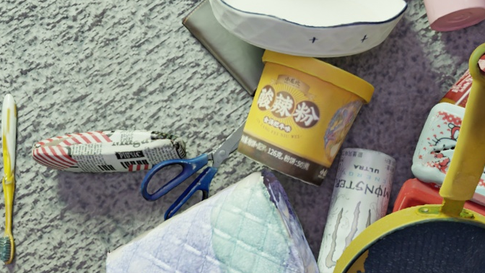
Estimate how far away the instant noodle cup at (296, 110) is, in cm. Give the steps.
Edge pixels: (324, 61), (279, 172)
True span ≈ 12.1 cm
Span in the image = √((324 - 279)² + (172 - 61)²) = 120 px
Focal length ≈ 660 px
Depth = focal length × true span / span in the image = 660 × 12.1 / 120 = 66.5 cm
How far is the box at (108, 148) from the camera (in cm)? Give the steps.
Edge pixels: (32, 150), (185, 150)
True span ≈ 16.4 cm
Span in the image = 185 - 32 = 153 px
Depth = focal length × true span / span in the image = 660 × 16.4 / 153 = 70.7 cm
